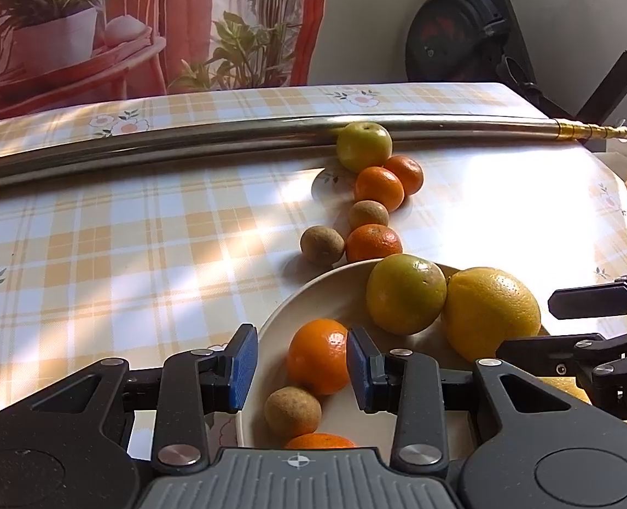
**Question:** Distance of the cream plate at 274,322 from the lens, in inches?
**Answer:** The cream plate at 274,322 sits 8.2in from the camera.

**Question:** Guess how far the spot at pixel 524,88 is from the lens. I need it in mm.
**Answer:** The depth of the spot at pixel 524,88 is 767mm.

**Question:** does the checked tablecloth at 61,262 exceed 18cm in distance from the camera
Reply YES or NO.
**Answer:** YES

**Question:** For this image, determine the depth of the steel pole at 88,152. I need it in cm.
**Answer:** From the viewpoint of this photo, the steel pole at 88,152 is 29.0cm away.

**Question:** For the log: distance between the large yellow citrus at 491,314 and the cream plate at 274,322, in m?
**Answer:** Measured in 3D, the distance from the large yellow citrus at 491,314 to the cream plate at 274,322 is 0.116m.

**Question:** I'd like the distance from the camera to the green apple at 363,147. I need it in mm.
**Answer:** The green apple at 363,147 appears at a camera distance of 329mm.

